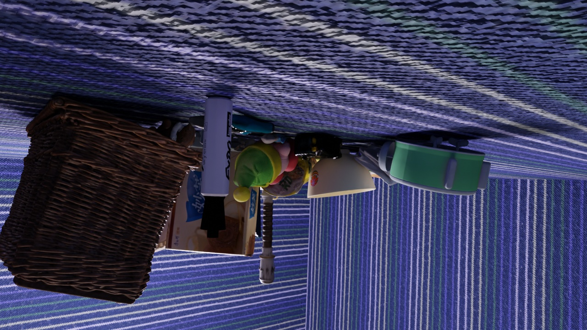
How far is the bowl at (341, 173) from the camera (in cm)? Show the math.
Edges: (307, 195), (375, 185)
Actual span parallel to the image plane: about 11.9 cm
Apparent span = sqrt((375 - 307)^2 + (195 - 185)^2) = 69 px
Focal length: about 420 px
Depth = focal length * actual span / apparent span = 420 * 11.9 / 69 = 72.4 cm
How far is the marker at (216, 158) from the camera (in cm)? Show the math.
Edges: (218, 96), (213, 237)
Actual span parallel to the image plane: about 12.8 cm
Apparent span = sqrt((218 - 213)^2 + (237 - 96)^2) = 141 px
Depth = focal length * actual span / apparent span = 420 * 12.8 / 141 = 38.1 cm
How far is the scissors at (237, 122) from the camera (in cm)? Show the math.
Edges: (189, 118), (274, 125)
Actual span parallel to the image plane: about 10.2 cm
Apparent span = sqrt((274 - 189)^2 + (125 - 118)^2) = 85 px
Depth = focal length * actual span / apparent span = 420 * 10.2 / 85 = 50.4 cm
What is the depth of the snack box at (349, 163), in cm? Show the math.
Edges: (312, 169), (380, 169)
Actual span parallel to the image plane: about 14.0 cm
Apparent span = 380 - 312 = 68 px
Depth = focal length * actual span / apparent span = 420 * 14.0 / 68 = 86.5 cm
